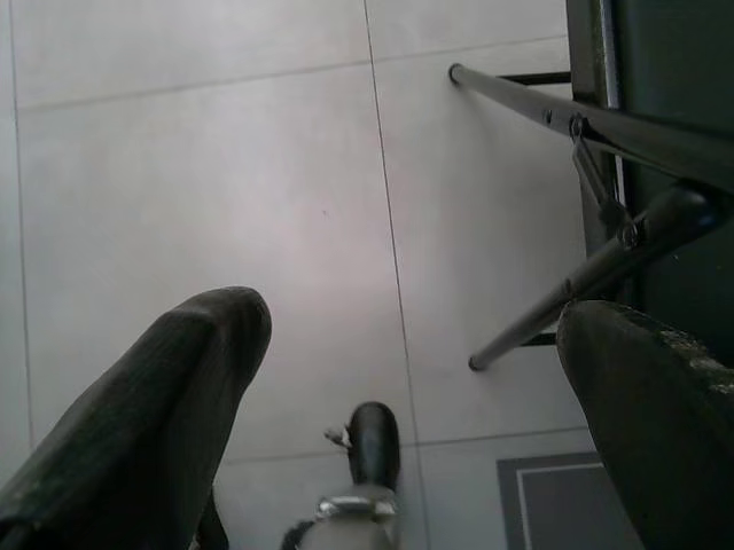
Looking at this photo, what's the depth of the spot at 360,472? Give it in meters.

0.624 m

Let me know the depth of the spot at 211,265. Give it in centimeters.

69.2 cm

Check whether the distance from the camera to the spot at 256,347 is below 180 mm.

yes

